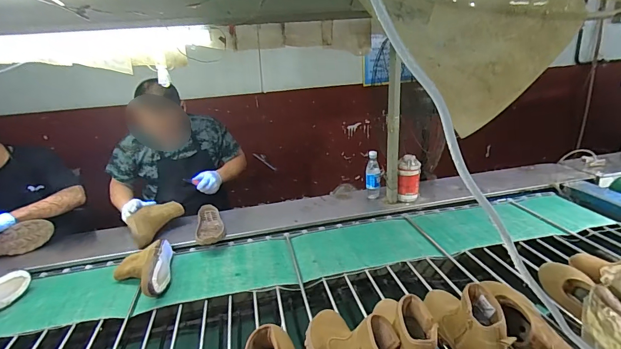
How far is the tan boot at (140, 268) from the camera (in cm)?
113.0
